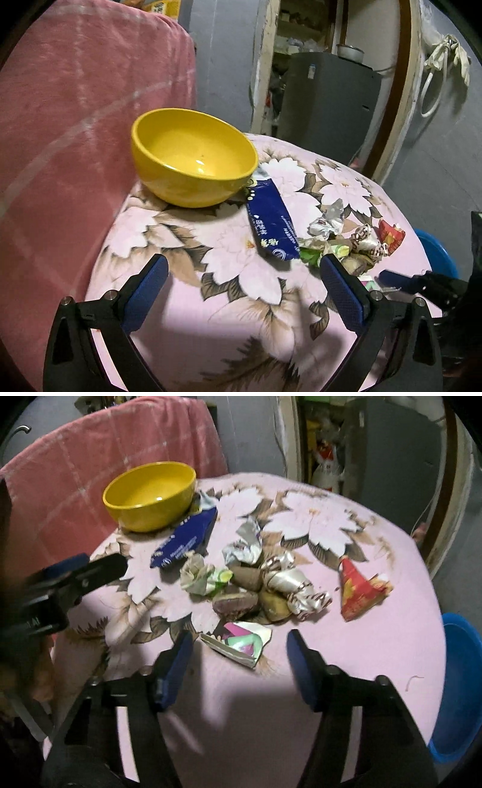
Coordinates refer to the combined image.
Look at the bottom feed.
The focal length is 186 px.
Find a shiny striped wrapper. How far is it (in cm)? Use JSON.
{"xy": [294, 583], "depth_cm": 13.5}
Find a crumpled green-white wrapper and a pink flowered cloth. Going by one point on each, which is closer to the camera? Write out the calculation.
Crumpled green-white wrapper: at (205, 575), depth: about 14.9 cm
Pink flowered cloth: at (376, 637), depth: about 11.2 cm
Comparison: 11.2 < 14.9
Closer: pink flowered cloth
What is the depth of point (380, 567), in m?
0.145
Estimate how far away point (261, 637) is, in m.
0.132
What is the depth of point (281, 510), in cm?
20.6
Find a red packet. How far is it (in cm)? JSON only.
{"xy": [358, 589], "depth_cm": 11.7}
